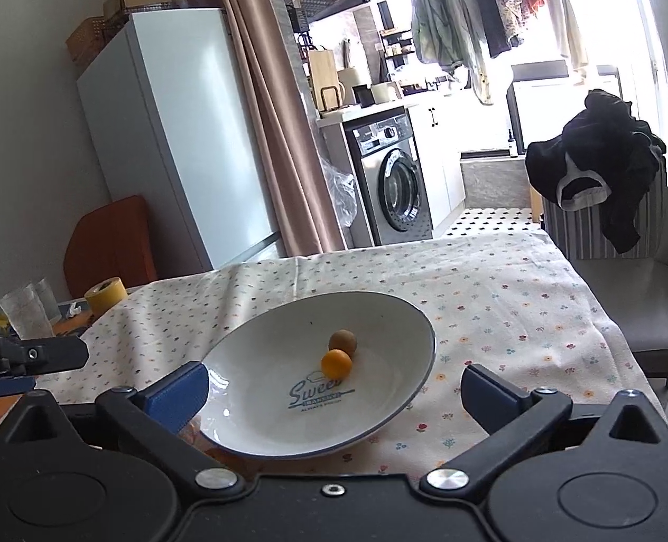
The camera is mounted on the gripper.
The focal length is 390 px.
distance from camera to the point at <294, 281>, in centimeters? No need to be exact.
54 centimeters

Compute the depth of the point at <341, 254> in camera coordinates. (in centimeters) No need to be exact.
59 centimeters

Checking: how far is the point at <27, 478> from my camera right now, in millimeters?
44 millimeters

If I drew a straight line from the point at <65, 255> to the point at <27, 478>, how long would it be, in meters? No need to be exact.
1.53 meters

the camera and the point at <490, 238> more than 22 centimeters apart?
yes

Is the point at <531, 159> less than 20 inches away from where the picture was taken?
no

